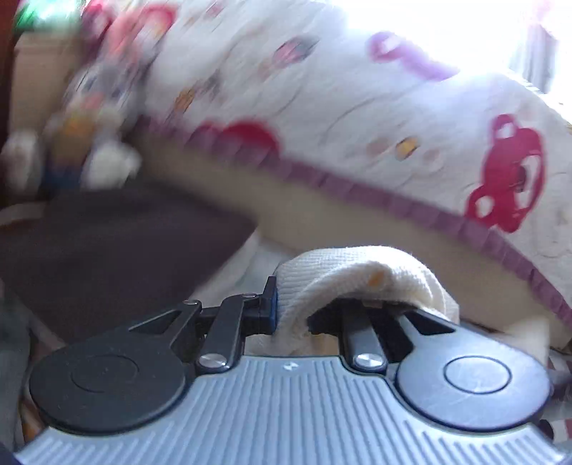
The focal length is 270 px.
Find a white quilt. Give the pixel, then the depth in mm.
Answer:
(357, 107), 450 mm

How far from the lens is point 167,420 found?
4.2cm

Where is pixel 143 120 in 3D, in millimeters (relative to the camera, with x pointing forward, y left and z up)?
(589, 384, 287)

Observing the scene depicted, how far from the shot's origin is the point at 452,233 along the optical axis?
0.468 metres

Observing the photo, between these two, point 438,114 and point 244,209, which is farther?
point 244,209

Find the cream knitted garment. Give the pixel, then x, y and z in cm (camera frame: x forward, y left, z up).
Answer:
(357, 275), at (8.7, -2.3, -1.6)

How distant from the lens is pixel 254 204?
59.4cm

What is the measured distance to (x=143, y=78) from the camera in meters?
0.527

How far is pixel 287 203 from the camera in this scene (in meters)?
0.568

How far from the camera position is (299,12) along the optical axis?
434 millimetres

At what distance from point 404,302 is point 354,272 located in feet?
0.077

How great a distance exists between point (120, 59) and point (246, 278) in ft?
2.009

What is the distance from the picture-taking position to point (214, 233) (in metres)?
0.346

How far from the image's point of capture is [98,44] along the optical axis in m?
0.417

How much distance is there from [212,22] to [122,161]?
0.389 m

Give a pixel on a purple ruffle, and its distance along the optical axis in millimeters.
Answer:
(357,189), 506 millimeters

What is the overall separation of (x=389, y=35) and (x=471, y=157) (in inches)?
11.51

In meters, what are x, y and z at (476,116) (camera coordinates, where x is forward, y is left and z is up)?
(0.388, -0.363, 0.217)

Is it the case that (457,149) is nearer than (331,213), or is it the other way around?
(457,149)
